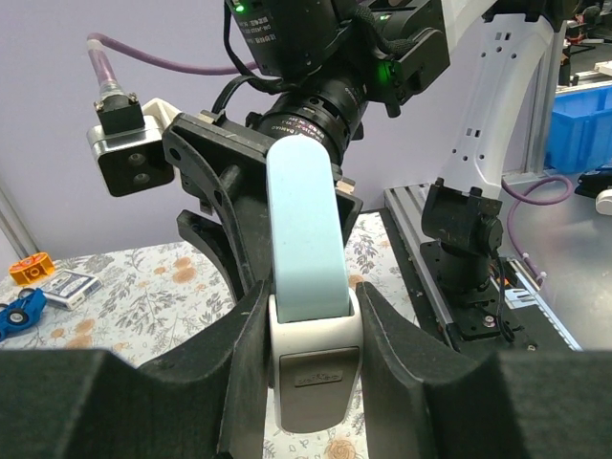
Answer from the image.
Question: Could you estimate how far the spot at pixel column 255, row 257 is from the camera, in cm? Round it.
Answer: 19cm

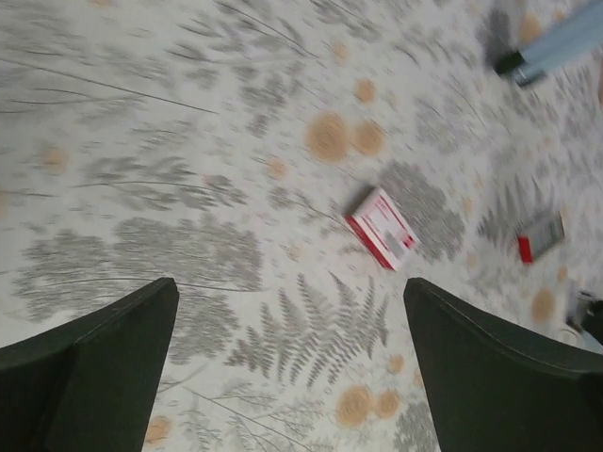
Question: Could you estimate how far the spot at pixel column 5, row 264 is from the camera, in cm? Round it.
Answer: 23cm

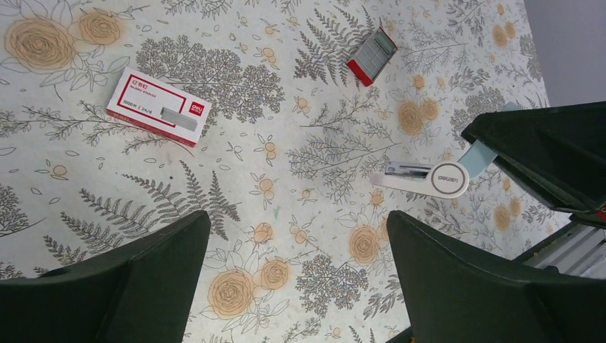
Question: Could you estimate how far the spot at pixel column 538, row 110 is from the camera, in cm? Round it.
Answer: 18cm

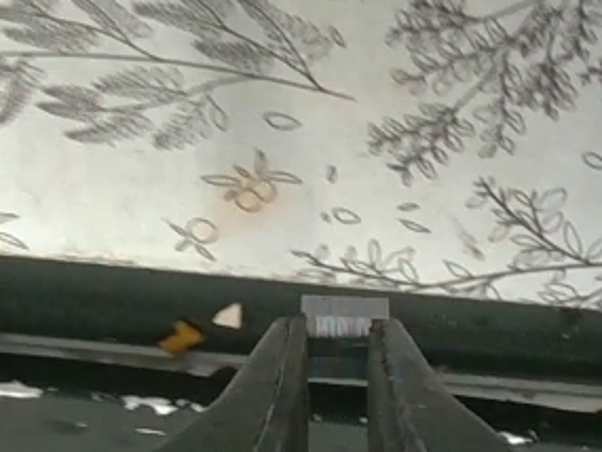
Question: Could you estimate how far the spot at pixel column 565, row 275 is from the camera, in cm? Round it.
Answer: 18cm

